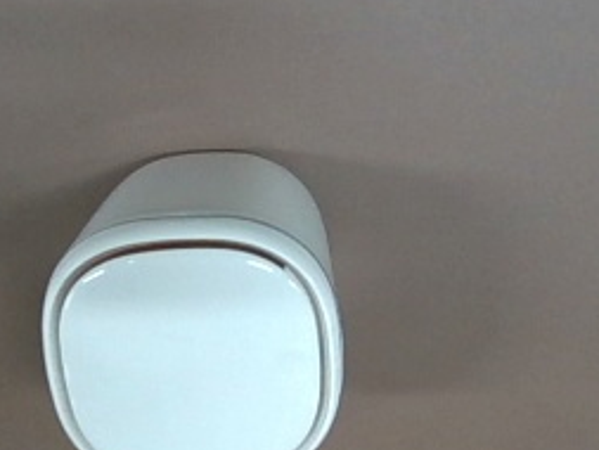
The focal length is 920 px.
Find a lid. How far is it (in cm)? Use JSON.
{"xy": [190, 349], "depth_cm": 40.2}
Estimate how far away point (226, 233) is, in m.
0.39
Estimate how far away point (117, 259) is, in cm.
38.7
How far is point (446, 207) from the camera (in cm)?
50.6
